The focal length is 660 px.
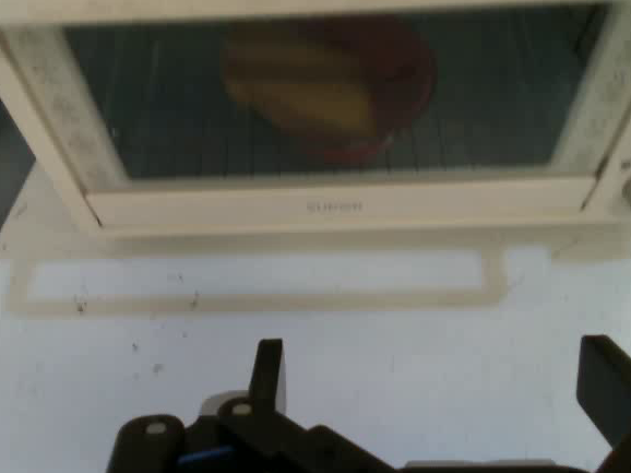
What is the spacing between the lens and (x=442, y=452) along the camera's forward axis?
43.0 centimetres

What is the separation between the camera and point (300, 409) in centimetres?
45.3

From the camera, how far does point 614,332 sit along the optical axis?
475 millimetres

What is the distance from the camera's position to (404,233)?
21.30 inches

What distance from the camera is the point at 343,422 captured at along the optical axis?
0.446 metres

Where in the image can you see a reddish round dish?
[405, 80]
